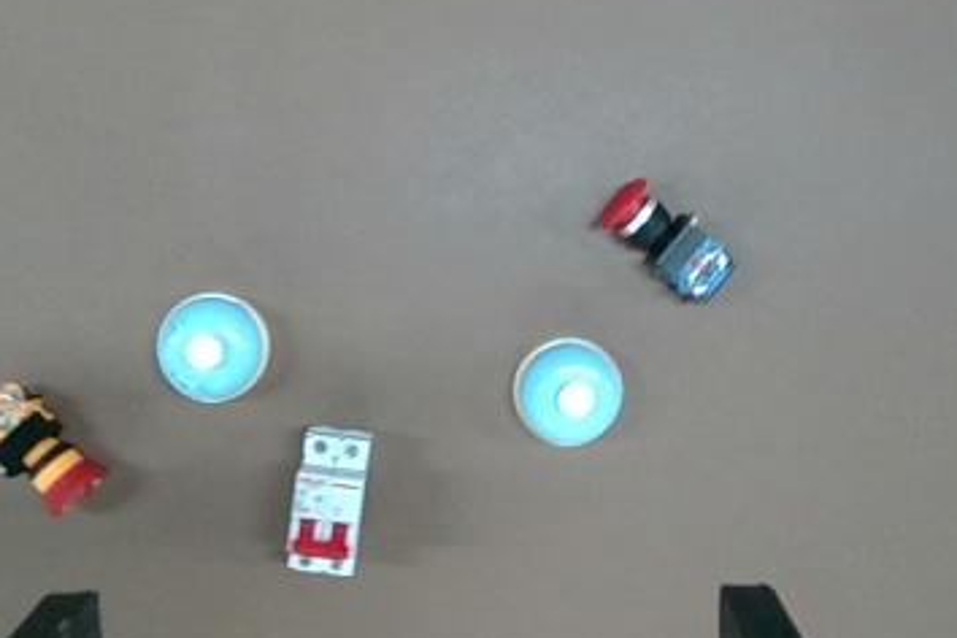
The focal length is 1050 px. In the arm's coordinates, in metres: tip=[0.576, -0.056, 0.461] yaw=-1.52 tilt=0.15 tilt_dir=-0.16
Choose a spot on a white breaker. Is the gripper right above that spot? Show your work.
White breaker: at (339, 452)
Going straight down, the gripper lands at: (431, 348)
Offset right in the picture ≈ -0.052 m
Offset up in the picture ≈ -0.053 m
Picture right, in the arm's axes = (cos(yaw), sin(yaw)) = (cos(-1.52), sin(-1.52)) = (0.051, -0.999)
Picture up, in the arm's axes = (-sin(yaw), cos(yaw)) = (0.999, 0.051)
Move = offset right × picture right + offset up × picture up = -0.052 × (0.051, -0.999) + (-0.053) × (0.999, 0.051) = (-0.056, 0.049) m
Goal = tip + move = (0.576, -0.056) + (-0.056, 0.049) = (0.520, -0.007) m
Length of the move = √((-0.056)² + 0.049²) = 0.074 m
Lined up (within 0.02 m)? 0.074 ≥ 0.02, so no
